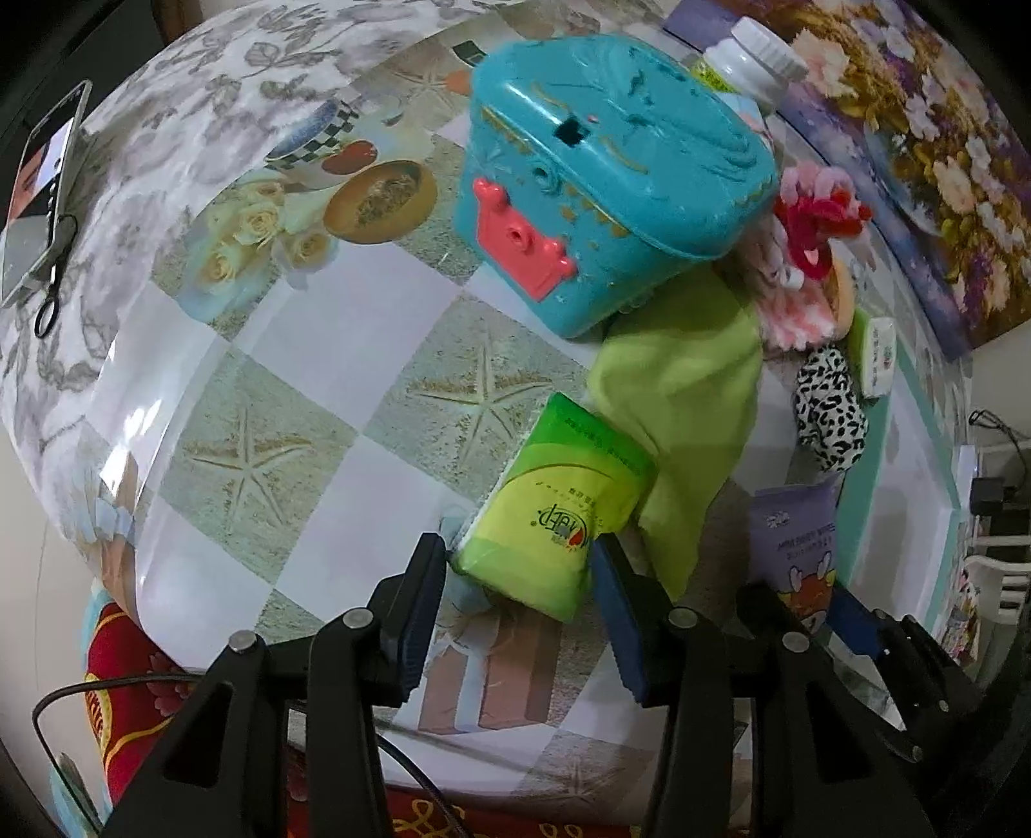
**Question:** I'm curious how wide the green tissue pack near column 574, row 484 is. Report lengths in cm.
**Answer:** roughly 3.4 cm

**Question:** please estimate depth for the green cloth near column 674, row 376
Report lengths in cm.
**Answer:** Depth: 15.1 cm.

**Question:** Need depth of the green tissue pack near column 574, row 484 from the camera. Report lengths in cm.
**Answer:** The camera is 11.7 cm from the green tissue pack near column 574, row 484.

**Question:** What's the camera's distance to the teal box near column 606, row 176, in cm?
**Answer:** The camera is 6.8 cm from the teal box near column 606, row 176.

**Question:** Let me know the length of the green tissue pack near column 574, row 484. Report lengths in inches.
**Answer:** close to 2.4 in

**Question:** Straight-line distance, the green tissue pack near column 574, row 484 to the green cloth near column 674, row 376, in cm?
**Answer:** The distance is about 7.0 cm.

